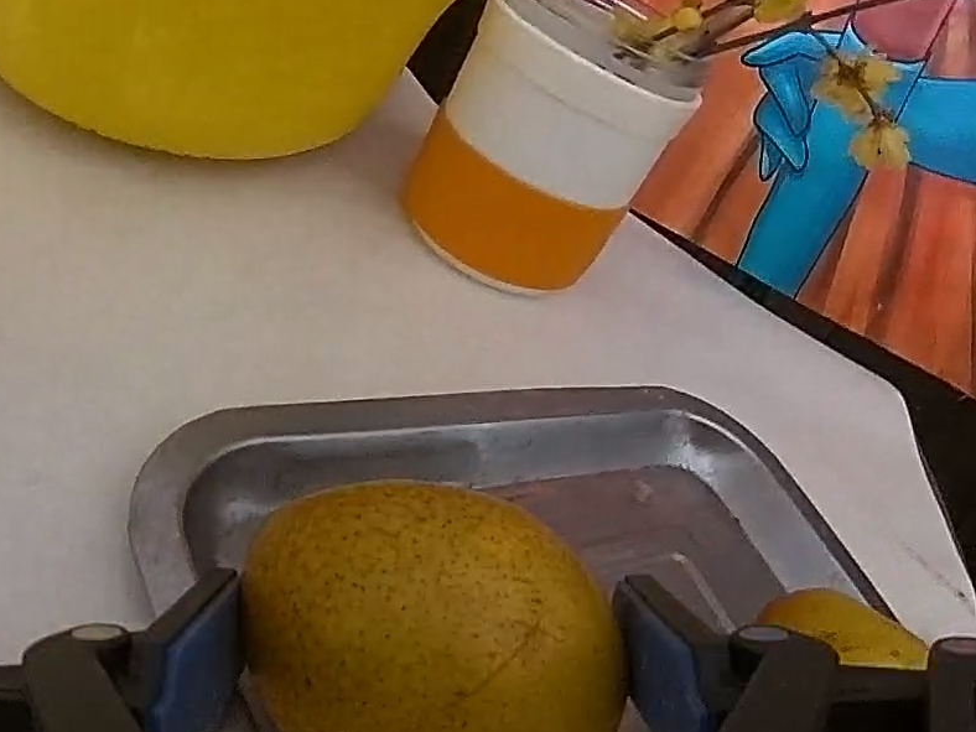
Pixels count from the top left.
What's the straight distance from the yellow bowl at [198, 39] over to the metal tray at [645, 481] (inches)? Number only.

7

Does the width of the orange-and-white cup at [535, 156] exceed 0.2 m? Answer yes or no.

no

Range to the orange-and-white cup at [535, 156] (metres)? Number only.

0.30

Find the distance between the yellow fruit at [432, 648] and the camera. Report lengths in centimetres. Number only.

13

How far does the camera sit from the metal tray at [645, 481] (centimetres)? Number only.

27

